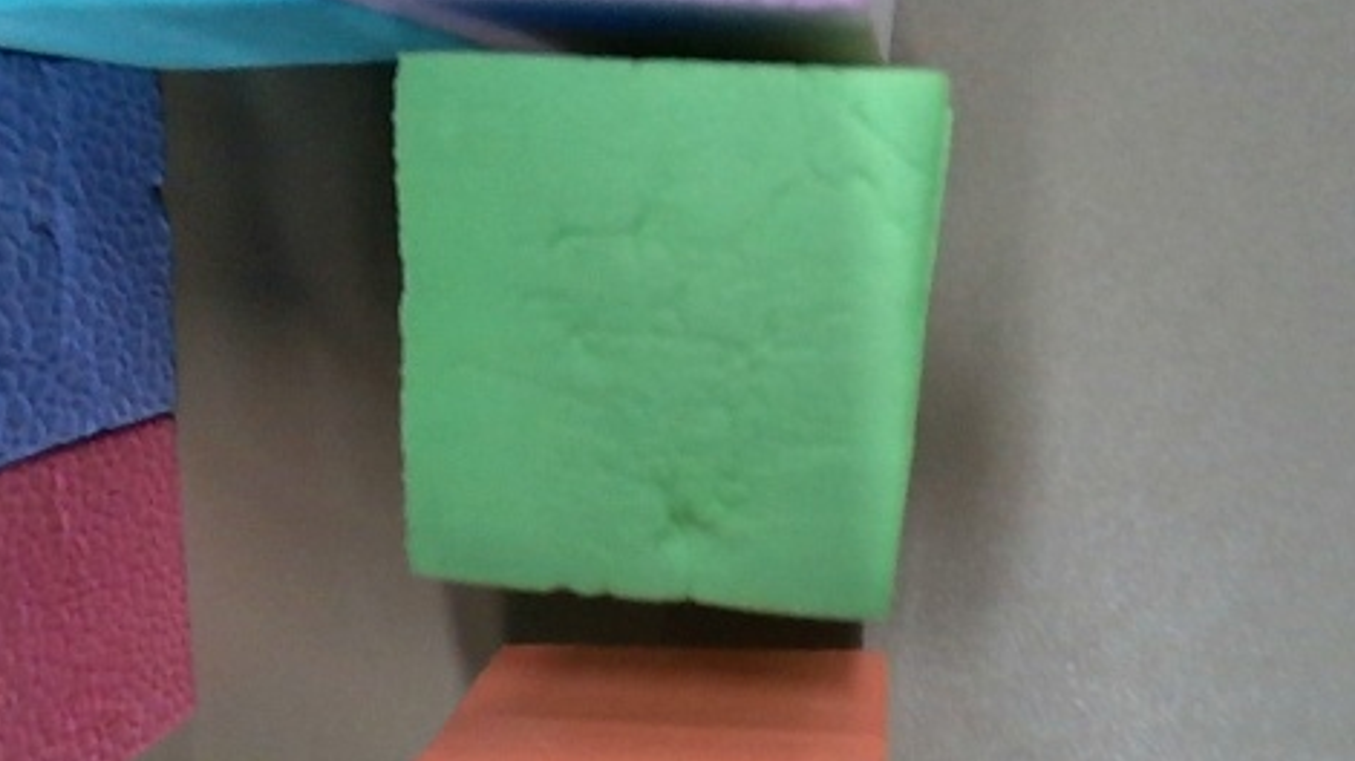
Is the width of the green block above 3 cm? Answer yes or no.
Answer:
yes
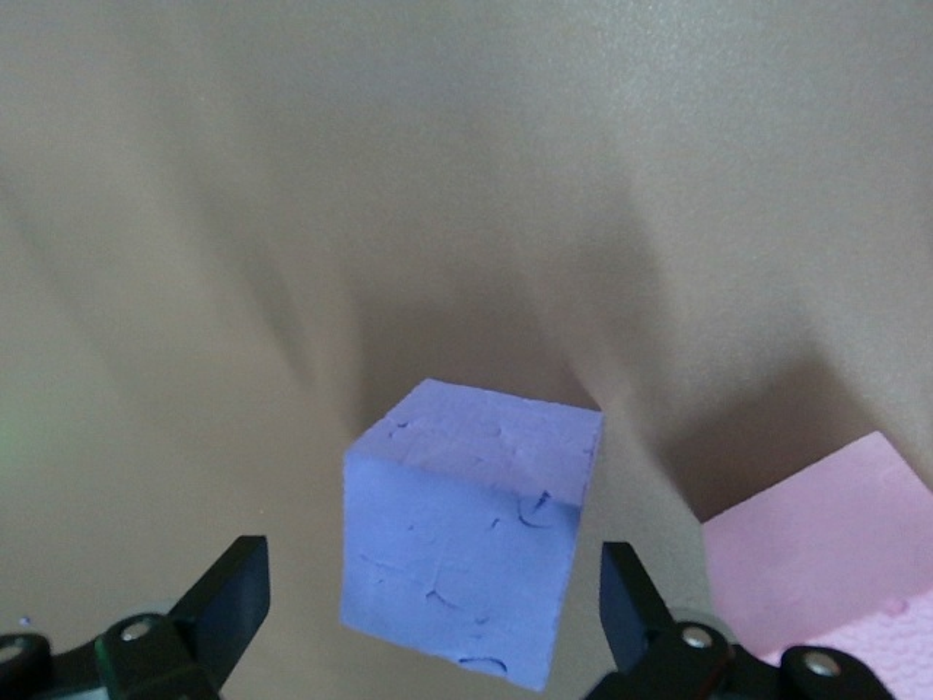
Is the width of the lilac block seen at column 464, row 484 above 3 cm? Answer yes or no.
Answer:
yes
